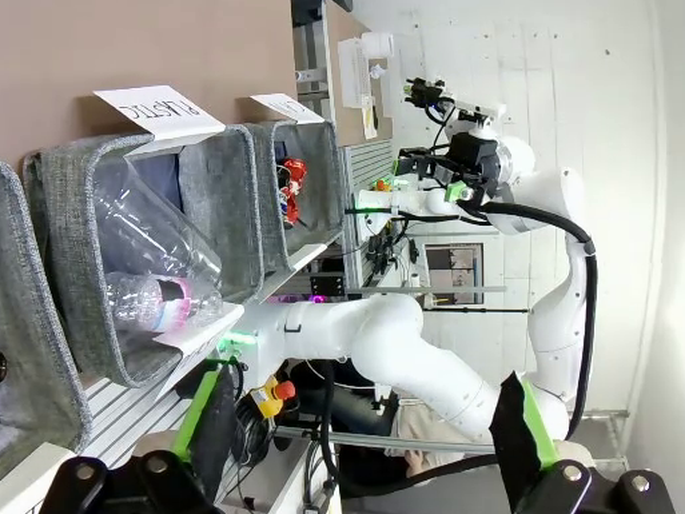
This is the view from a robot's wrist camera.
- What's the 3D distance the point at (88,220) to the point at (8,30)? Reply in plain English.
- Around 0.208 m.
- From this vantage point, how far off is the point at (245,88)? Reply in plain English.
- That's 0.774 m.
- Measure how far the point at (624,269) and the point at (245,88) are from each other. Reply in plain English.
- 3.159 m or so.
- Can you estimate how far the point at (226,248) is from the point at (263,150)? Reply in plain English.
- It's about 0.146 m.
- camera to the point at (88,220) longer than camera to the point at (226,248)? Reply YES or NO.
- NO
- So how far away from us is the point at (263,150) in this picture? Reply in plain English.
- It's about 0.654 m away.
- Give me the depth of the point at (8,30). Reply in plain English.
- About 0.331 m.
